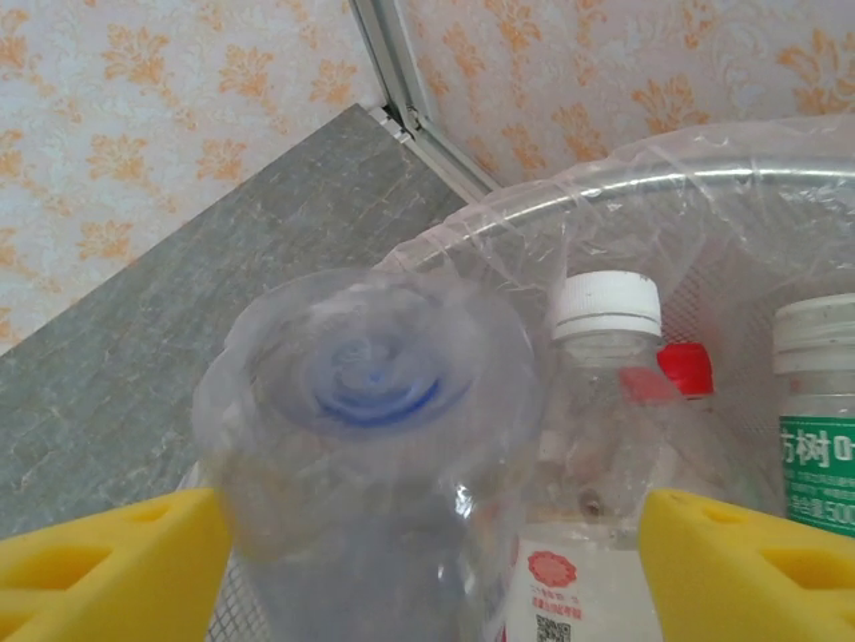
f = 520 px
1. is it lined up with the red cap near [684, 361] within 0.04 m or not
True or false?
false
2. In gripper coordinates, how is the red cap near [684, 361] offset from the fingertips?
right: 0.088 m / down: 0.022 m / forward: 0.089 m
